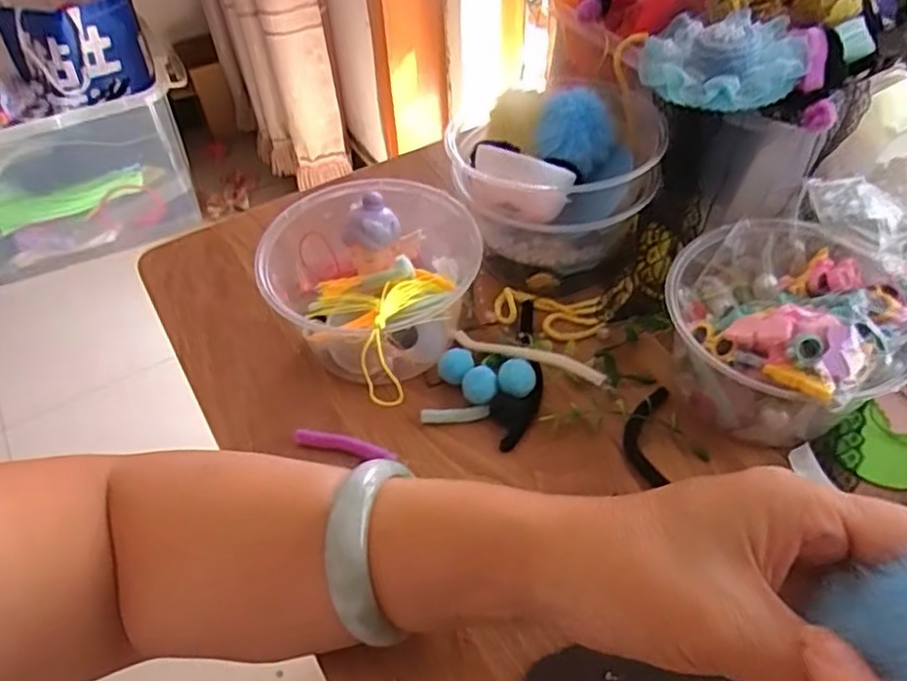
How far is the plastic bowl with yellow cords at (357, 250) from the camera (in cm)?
36.7
